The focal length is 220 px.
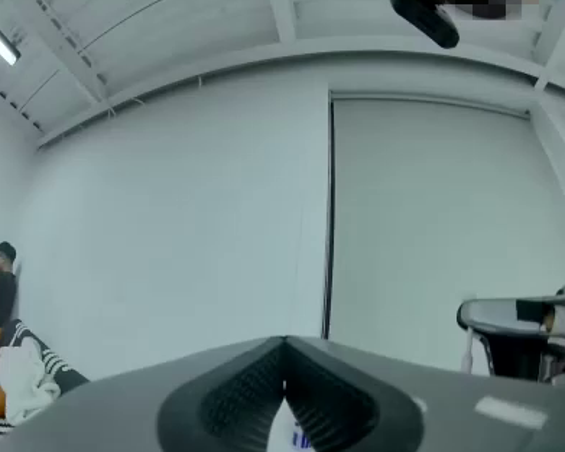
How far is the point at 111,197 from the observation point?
1240 mm

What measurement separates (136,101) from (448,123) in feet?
8.658

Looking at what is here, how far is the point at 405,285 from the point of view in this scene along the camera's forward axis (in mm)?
821

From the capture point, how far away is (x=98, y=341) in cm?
82.2

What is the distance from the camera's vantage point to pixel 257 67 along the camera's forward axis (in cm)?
149.2

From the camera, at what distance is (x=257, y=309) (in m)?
0.741

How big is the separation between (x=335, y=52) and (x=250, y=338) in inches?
70.67

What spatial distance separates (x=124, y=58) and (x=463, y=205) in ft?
9.169

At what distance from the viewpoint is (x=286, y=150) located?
102.6 centimetres

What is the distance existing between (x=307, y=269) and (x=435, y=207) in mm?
707

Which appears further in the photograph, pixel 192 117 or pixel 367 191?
pixel 192 117

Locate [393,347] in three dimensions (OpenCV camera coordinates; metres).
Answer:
(0.443, 0.483, 0.740)

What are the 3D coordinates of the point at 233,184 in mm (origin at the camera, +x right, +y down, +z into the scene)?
(-233, -200, 1013)

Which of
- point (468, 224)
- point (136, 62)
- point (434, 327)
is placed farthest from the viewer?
point (136, 62)

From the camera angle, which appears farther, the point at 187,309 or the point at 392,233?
the point at 392,233

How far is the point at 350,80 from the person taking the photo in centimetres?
123.8

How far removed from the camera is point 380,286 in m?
0.845

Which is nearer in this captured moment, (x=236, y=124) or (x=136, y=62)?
(x=236, y=124)

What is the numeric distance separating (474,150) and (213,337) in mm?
1624

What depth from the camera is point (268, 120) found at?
116.1 centimetres

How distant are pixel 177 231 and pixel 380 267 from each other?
93.8 cm

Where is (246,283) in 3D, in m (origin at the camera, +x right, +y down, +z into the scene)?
(-0.136, 0.216, 0.792)

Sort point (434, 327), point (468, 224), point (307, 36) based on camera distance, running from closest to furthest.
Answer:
point (434, 327), point (468, 224), point (307, 36)
